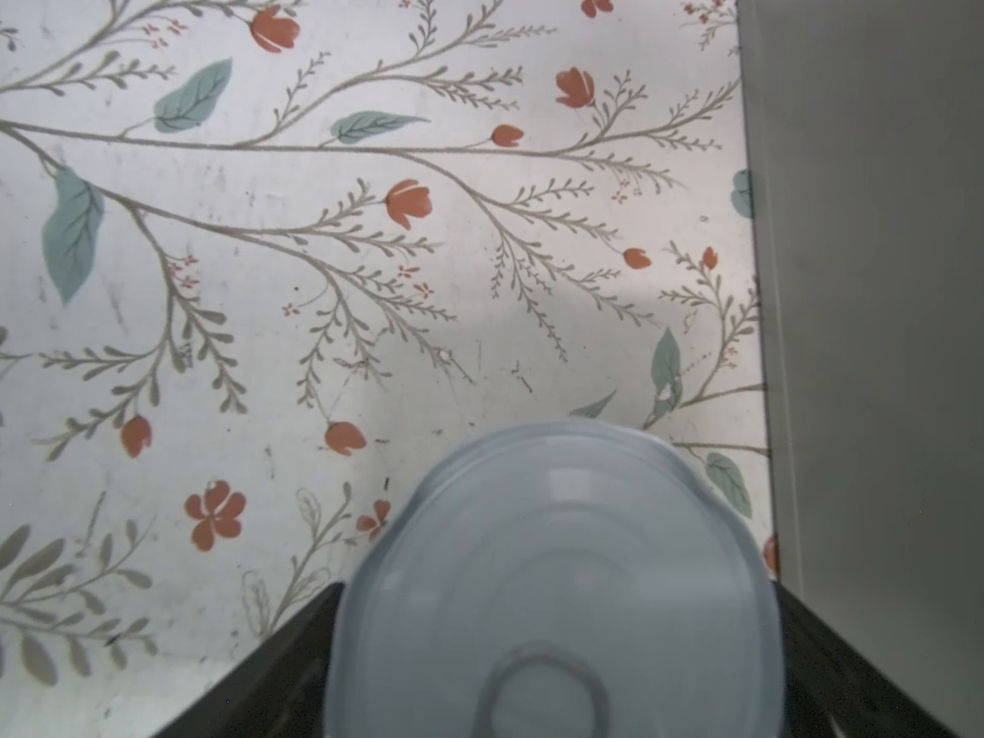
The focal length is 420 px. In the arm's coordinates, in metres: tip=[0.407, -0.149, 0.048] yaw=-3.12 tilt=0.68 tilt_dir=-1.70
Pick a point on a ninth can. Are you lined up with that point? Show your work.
Ninth can: pixel (554, 575)
Spot straight below the gripper: (547, 609)
Error right in the image ≈ -0.002 m
Error up in the image ≈ 0.013 m
Image right, in the arm's axes = (cos(yaw), sin(yaw)) = (cos(-3.12), sin(-3.12)) = (-1.000, -0.022)
Image up, in the arm's axes = (-sin(yaw), cos(yaw)) = (0.022, -1.000)
Move = error right · image right + error up · image up = -0.002 · (-1.000, -0.022) + 0.013 · (0.022, -1.000) = (0.002, -0.013) m
Target = tip + move = (0.407, -0.149) + (0.002, -0.013) = (0.409, -0.162) m
Length of the move = √(0.002² + (-0.013)²) = 0.013 m
Lined up (within 0.02 m)? 0.013 < 0.02, so yes
